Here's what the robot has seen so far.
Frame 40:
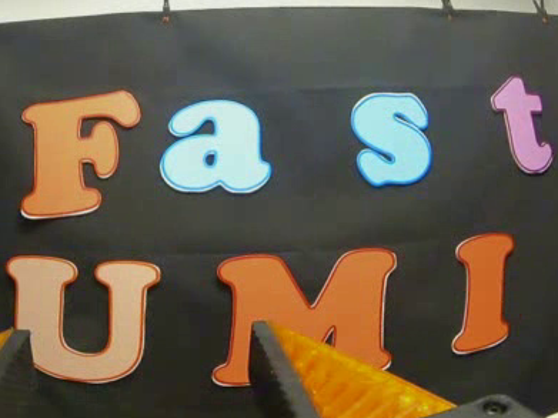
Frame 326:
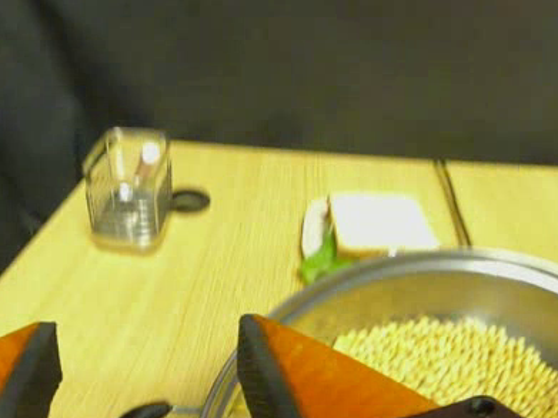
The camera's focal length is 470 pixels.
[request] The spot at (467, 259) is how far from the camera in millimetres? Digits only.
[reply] 286
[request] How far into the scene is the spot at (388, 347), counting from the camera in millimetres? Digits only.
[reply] 288
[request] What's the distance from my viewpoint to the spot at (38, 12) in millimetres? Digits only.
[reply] 610
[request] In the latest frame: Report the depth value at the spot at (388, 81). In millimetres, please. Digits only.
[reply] 615
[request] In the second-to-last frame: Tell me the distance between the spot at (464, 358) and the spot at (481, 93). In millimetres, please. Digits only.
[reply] 660
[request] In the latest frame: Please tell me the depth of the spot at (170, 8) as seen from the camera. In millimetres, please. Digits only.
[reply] 574
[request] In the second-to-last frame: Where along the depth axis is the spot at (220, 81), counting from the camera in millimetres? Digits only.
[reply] 923
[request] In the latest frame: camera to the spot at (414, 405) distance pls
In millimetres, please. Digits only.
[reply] 101
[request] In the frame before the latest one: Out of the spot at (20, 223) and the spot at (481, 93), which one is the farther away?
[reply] spot at (481, 93)
